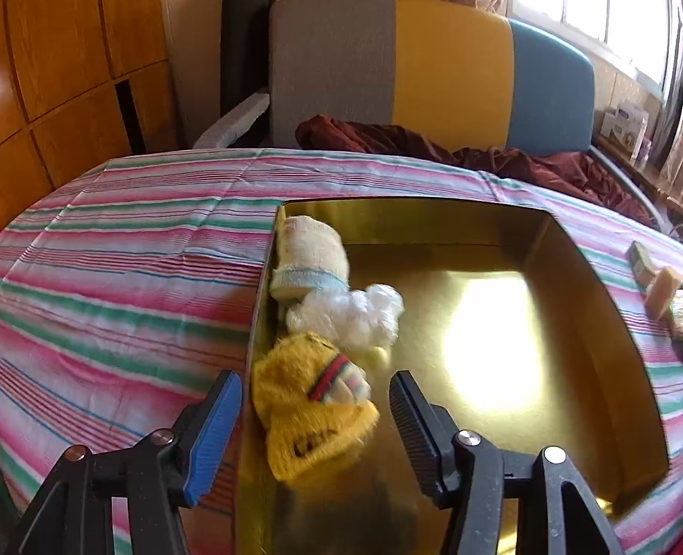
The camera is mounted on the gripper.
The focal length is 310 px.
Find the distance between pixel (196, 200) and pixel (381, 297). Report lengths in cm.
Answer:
28.0 cm
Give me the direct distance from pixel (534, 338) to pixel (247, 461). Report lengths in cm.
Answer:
23.0 cm
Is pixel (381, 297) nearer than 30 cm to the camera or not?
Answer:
yes
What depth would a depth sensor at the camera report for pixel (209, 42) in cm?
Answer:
88.9 cm
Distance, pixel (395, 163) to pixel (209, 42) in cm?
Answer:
106.3 cm
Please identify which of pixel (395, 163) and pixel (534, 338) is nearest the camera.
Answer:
pixel (534, 338)
